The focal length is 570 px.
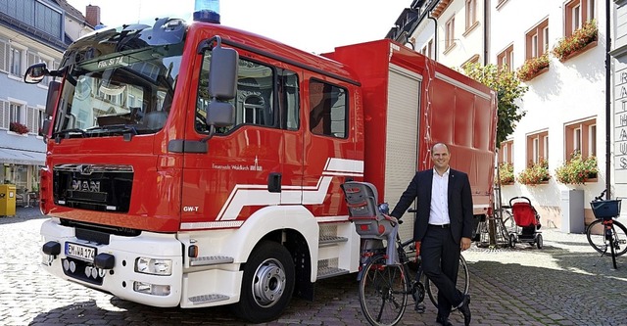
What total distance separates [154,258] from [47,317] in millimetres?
1748

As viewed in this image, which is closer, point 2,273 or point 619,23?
point 2,273

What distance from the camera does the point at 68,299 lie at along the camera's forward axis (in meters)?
6.32

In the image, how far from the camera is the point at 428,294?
6.02 metres

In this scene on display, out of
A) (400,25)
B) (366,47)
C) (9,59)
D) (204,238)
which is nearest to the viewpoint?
(204,238)

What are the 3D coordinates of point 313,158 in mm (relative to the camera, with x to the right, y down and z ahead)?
(5, -51, 5969)

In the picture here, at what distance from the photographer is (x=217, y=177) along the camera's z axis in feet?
16.1

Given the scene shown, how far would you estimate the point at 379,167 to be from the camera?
678cm

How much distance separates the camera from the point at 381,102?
6.74 m

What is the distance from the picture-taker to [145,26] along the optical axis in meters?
5.09

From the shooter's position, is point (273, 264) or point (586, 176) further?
point (586, 176)

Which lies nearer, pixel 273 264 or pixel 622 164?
pixel 273 264

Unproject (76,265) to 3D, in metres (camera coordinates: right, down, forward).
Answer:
(-2.16, 0.94, 5.22)

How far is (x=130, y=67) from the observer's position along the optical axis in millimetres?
5117

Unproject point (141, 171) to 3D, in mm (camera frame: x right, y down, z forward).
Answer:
(-1427, 73, 4750)

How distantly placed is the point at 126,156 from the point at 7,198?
17.1 meters

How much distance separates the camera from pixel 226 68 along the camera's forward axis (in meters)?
4.58

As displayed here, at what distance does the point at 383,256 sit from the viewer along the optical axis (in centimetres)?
558

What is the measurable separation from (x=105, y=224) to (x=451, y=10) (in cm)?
2601

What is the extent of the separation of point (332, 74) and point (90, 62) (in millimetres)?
2493

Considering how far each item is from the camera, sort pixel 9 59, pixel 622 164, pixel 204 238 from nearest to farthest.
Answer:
pixel 204 238 < pixel 622 164 < pixel 9 59

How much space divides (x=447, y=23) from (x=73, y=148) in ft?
86.0

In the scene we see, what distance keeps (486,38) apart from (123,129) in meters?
20.2
